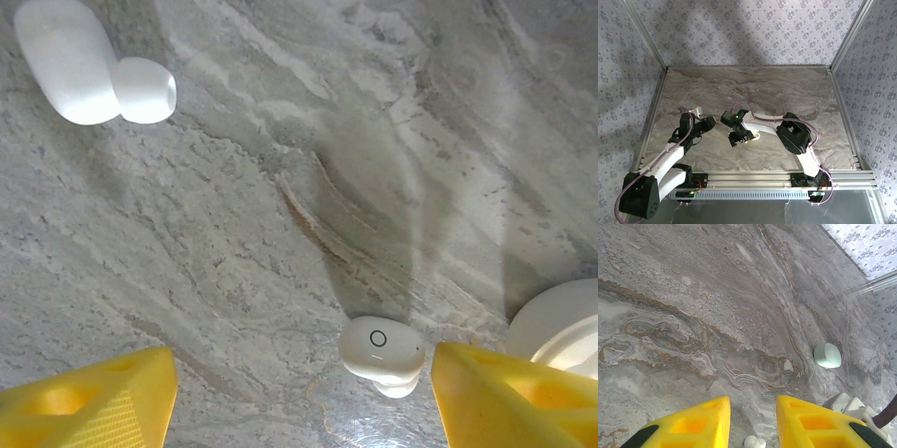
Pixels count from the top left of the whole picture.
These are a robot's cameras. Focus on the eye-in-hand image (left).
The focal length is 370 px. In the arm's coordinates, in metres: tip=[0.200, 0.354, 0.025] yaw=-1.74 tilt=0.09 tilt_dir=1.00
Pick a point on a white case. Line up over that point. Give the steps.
White case: pixel (565, 322)
Spot straight below the gripper: (307, 336)
Error right in the image ≈ 0.063 m
Error up in the image ≈ 0.013 m
Image right, in the arm's axes = (cos(yaw), sin(yaw)) = (cos(-1.74), sin(-1.74)) = (-0.168, -0.986)
Image up, in the arm's axes = (-sin(yaw), cos(yaw)) = (0.986, -0.168)
Move = error right × image right + error up × image up = 0.063 × (-0.168, -0.986) + 0.013 × (0.986, -0.168) = (0.002, -0.064) m
Target = tip + move = (0.200, 0.354) + (0.002, -0.064) = (0.202, 0.290) m
Length of the move = √(0.002² + (-0.064)²) = 0.064 m
Already lined up (within 0.02 m)? 0.064 ≥ 0.02, so no
